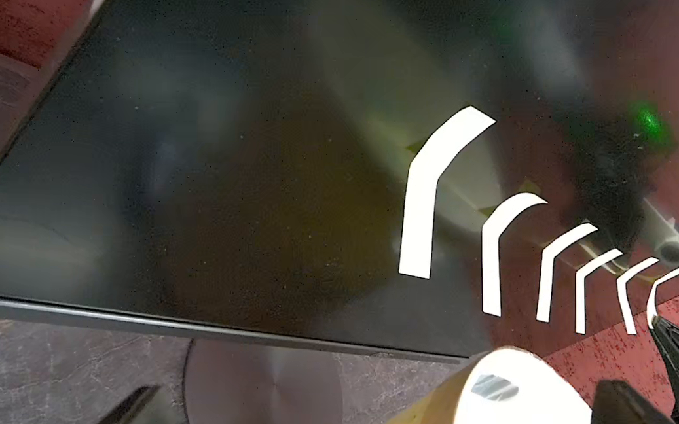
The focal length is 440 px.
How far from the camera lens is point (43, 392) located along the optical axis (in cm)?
38.7

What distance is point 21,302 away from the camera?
8.35 inches

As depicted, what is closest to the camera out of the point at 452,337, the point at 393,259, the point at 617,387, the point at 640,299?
the point at 617,387

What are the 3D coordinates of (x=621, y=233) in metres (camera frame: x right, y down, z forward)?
(0.198, 0.014, 0.294)

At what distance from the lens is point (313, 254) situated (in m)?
0.23

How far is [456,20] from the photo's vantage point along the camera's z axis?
130 millimetres

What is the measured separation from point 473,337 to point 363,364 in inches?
10.08

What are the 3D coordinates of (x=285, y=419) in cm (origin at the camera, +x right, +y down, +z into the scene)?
(-5.3, 20.4, 50.8)

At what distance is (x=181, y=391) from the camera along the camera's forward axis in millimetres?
456

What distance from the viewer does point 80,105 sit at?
0.13 m

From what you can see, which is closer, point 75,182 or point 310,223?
point 75,182

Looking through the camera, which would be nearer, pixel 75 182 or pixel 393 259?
pixel 75 182

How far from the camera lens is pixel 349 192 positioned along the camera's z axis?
0.20 m

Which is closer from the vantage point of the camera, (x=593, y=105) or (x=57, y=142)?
(x=57, y=142)

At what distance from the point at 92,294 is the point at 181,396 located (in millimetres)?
266

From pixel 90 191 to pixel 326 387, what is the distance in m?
0.46

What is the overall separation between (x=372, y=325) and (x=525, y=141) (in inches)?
7.47

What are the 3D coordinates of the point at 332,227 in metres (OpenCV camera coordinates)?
(-0.002, 0.006, 0.215)

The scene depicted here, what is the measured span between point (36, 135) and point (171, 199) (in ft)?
0.16

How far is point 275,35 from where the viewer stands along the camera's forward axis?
0.409ft

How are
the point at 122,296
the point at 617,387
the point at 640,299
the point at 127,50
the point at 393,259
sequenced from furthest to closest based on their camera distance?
1. the point at 640,299
2. the point at 393,259
3. the point at 122,296
4. the point at 127,50
5. the point at 617,387

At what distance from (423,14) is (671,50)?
11.1 cm

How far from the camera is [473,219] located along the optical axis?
236 mm
